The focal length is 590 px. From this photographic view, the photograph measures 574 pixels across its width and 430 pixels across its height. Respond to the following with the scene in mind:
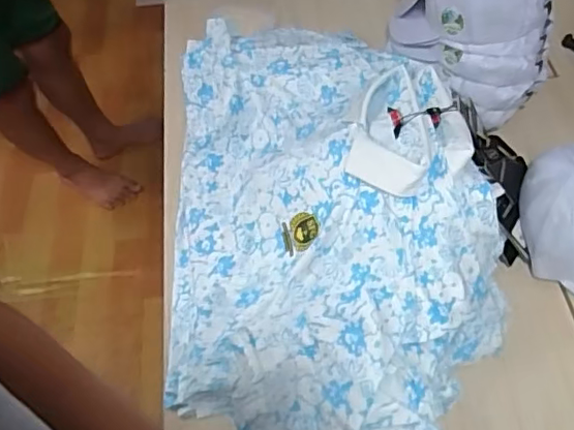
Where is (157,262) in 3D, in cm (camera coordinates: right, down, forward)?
(-32.8, 11.4, 161.2)

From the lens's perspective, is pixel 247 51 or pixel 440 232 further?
pixel 247 51

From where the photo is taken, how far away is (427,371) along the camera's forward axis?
0.670 m

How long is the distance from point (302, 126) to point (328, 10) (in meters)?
0.374

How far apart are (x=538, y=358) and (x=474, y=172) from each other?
0.892 feet

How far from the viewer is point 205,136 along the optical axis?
2.723ft

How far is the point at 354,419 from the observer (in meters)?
0.635

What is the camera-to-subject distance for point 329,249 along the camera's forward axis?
710 mm

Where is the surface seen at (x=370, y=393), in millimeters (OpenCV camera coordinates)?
(92, 186, 644)

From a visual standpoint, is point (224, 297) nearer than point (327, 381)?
No

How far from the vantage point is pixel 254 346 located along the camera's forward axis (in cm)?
66.0

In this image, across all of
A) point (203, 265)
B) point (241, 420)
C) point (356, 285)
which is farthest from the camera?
point (203, 265)

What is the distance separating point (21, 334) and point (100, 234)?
1.222 metres

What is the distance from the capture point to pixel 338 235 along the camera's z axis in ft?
2.321

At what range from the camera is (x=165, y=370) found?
2.460ft

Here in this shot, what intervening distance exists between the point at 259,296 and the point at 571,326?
0.407m

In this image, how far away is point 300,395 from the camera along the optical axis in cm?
64.6

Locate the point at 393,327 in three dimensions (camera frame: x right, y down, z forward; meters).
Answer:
(0.123, 0.124, 0.672)

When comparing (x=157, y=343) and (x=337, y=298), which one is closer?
(x=337, y=298)

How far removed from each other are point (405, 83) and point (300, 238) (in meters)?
0.237

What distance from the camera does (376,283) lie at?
2.290 feet

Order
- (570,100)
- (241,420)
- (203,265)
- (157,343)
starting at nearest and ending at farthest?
(241,420) → (203,265) → (570,100) → (157,343)

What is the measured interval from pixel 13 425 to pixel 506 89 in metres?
0.709
